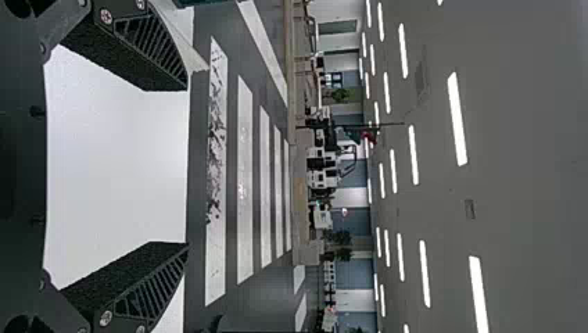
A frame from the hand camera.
Give me the depth of the point at (555, 33).
[1] 0.23 m
[2] 0.48 m
[3] 2.22 m
[4] 1.04 m
=> [3] 2.22 m
Compute the depth of the point at (498, 290) in camera coordinates.
[1] 5.19 m
[2] 3.19 m
=> [2] 3.19 m
depth from camera for the point at (339, 268)
[1] 7.62 m
[2] 15.40 m
=> [2] 15.40 m
How far away from the viewer does the point at (284, 157) sit?
[1] 24.69 m
[2] 6.14 m
[3] 3.06 m
[4] 12.31 m
=> [2] 6.14 m
How far from the camera would you say the point at (494, 124) is?
[1] 3.13 m
[2] 1.57 m
=> [1] 3.13 m
Which one is farther, camera-wise: the point at (258, 179) or the point at (517, 293)?
[1] the point at (258, 179)
[2] the point at (517, 293)
=> [1] the point at (258, 179)
